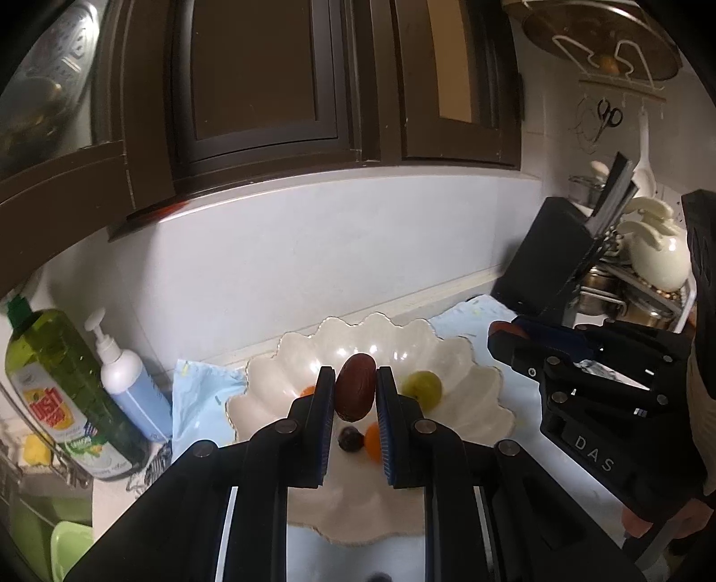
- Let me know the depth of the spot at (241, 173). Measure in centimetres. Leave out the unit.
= 33.6
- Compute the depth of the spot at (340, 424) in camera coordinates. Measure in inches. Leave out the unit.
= 11.7
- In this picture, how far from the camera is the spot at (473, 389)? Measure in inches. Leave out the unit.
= 10.9
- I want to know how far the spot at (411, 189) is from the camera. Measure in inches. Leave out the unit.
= 13.5
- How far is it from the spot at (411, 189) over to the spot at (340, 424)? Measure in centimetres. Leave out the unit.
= 31.2
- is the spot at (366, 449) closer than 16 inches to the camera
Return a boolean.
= true
